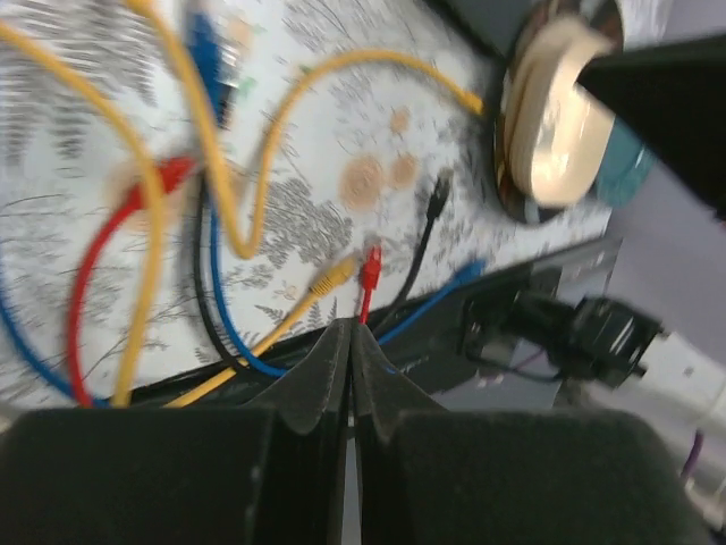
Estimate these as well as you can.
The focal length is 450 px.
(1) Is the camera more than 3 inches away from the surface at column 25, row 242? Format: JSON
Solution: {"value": true}
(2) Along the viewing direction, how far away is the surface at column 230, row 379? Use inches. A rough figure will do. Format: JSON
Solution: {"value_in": 12}
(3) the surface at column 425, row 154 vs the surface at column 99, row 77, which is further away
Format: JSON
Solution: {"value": "surface at column 425, row 154"}
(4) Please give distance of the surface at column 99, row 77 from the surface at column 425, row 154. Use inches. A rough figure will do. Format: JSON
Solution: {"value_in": 9}
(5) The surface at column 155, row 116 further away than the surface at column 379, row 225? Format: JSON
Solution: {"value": false}
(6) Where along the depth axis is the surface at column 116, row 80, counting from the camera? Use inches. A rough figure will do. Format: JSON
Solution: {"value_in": 8}
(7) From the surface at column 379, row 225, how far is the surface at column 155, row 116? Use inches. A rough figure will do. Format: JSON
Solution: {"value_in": 7}
